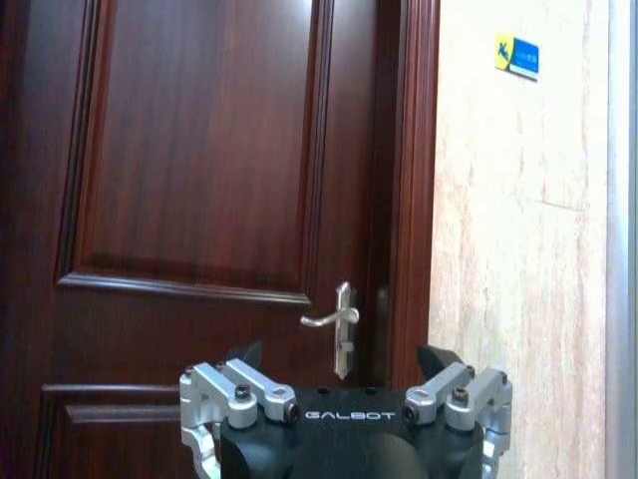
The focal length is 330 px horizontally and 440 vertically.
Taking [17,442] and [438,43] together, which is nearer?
[17,442]

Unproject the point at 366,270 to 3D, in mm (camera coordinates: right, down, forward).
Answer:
(84, 44, 670)

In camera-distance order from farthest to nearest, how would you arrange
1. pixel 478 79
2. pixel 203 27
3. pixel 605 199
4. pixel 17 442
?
1. pixel 605 199
2. pixel 478 79
3. pixel 203 27
4. pixel 17 442

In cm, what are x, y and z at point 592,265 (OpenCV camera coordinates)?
(60.6, 4.0, 73.7)

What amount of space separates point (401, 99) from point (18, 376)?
0.73 meters

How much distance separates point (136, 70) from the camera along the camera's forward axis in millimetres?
577

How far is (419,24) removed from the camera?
629mm

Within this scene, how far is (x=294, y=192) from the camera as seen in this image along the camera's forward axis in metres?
0.65

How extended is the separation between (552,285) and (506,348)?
15.9cm

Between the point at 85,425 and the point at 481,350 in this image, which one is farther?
the point at 481,350

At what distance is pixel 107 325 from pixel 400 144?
56.9 cm

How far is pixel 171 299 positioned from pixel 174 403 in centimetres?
13.4

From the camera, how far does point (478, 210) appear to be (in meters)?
0.66

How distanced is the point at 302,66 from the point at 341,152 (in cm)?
15.3

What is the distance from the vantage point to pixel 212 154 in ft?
1.99

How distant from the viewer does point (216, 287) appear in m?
0.59

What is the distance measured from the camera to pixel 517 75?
2.317 ft

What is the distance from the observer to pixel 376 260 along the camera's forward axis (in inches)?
25.60

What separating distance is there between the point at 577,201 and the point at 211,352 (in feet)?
2.69

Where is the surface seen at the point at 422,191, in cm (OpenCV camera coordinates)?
(17.9, -7.1, 60.3)

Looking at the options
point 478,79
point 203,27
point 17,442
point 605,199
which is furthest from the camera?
point 605,199

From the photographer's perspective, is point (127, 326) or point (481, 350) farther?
point (481, 350)

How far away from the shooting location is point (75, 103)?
1.790 ft
